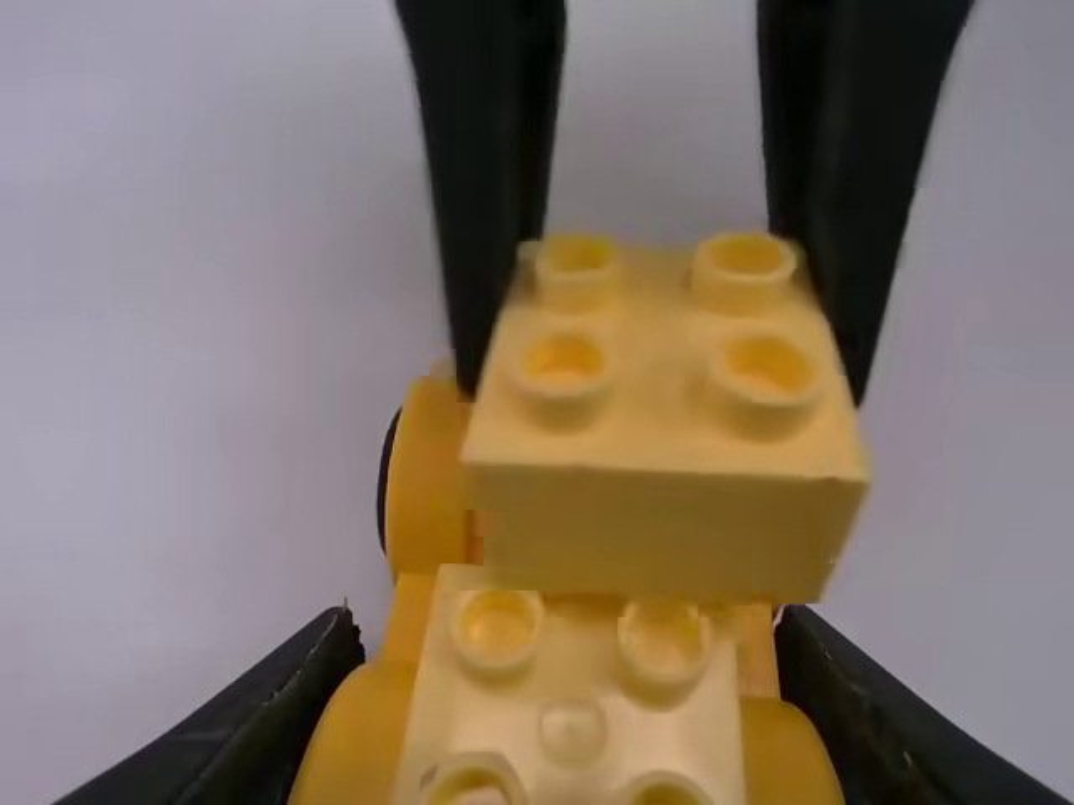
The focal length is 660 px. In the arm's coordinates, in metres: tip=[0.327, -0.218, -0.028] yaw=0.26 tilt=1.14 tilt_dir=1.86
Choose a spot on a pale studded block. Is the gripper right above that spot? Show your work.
Pale studded block: at (571, 730)
Where the gripper would land: (554, 646)
Error right in the image ~ 0.003 m
Error up in the image ~ -0.017 m
Image right, in the arm's axes = (cos(yaw), sin(yaw)) = (cos(0.26), sin(0.26)) = (0.966, 0.257)
Image up, in the arm's axes = (-sin(yaw), cos(yaw)) = (-0.257, 0.966)
Move = error right * image right + error up * image up = 0.003 * (0.966, 0.257) + (-0.017) * (-0.257, 0.966) = (0.007, -0.016) m
Goal = tip + move = (0.327, -0.218) + (0.007, -0.016) = (0.334, -0.234) m
Distance to move = sqrt(0.007**2 + (-0.016)**2) = 0.017 m
Lined up (within 0.02 m)? 0.017 < 0.02, so yes
